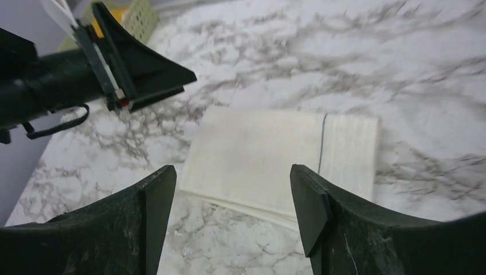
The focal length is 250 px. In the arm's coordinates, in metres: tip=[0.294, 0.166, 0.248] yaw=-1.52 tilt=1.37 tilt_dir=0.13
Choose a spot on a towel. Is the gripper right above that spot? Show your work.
Towel: at (250, 142)
Spot straight below the gripper: (304, 224)
Gap right in the picture ≈ -0.072 m
Gap up in the picture ≈ 0.137 m
Picture right, in the arm's axes = (cos(yaw), sin(yaw)) = (cos(-1.52), sin(-1.52)) = (0.051, -0.999)
Picture up, in the arm's axes = (-sin(yaw), cos(yaw)) = (0.999, 0.051)
Move = gap right * picture right + gap up * picture up = -0.072 * (0.051, -0.999) + 0.137 * (0.999, 0.051) = (0.133, 0.079) m
Target = tip + move = (0.294, 0.166) + (0.133, 0.079) = (0.427, 0.245) m
Distance to move = sqrt(0.133^2 + 0.079^2) = 0.155 m
Lined up (within 0.02 m)? 0.155 >= 0.02, so no
